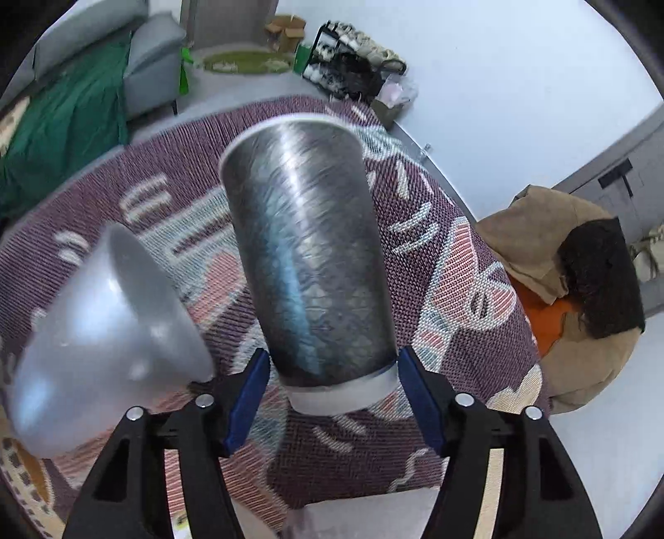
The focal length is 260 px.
| farther from viewpoint the counter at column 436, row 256 vs the dark cup | The counter. |
| the dark cup est. width | 2.4 inches. |
| line length the dark cup at column 307, row 256 to the counter | 4.9 inches. |
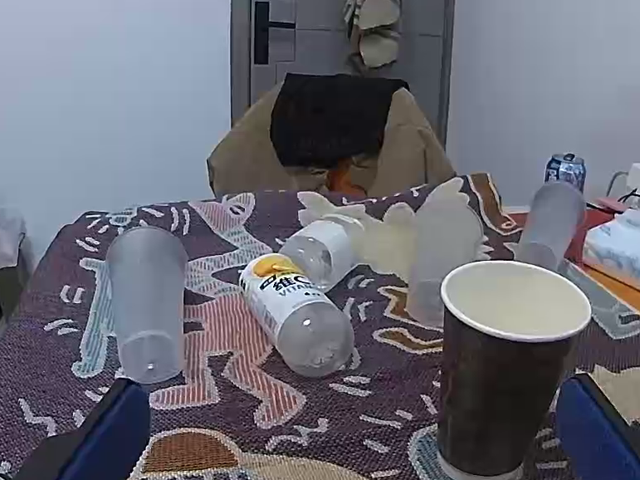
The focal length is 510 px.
| farther from viewpoint the dark brown paper cup vs the chair | The chair. |
| the plastic bottle est. width | 2.3 inches. |
| line length the chair at column 251, row 146 to the plastic bottle at column 298, row 317 | 35.6 inches. |
